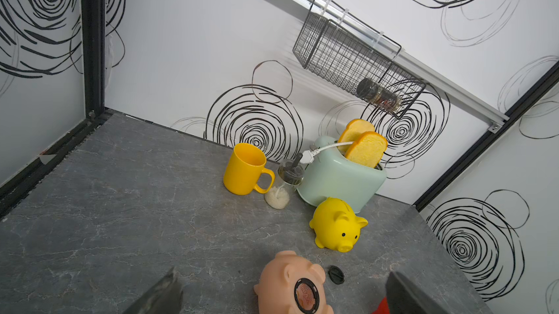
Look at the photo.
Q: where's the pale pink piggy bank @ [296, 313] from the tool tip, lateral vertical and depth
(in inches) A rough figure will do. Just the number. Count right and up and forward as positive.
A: (+1, -9, +4)
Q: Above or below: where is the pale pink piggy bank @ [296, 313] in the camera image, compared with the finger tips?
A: below
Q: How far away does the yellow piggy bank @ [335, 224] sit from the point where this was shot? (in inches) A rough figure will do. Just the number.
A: 19
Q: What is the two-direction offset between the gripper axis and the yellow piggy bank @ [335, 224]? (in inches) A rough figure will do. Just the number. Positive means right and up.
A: (+5, -10)
